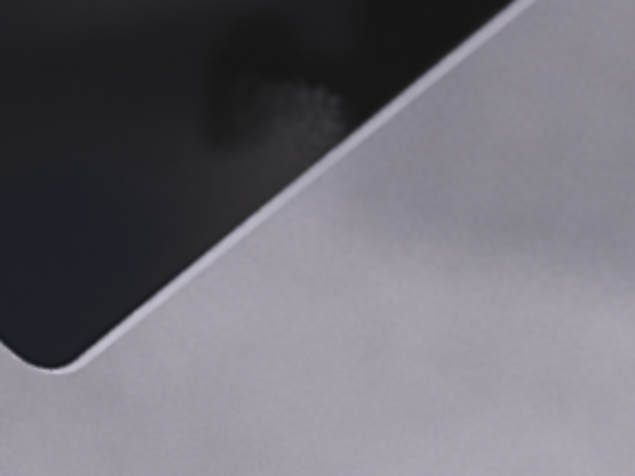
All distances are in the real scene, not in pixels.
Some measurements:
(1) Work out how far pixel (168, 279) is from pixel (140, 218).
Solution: 0.012m.
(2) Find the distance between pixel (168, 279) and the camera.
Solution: 0.159m.
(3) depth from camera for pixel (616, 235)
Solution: 0.152m.
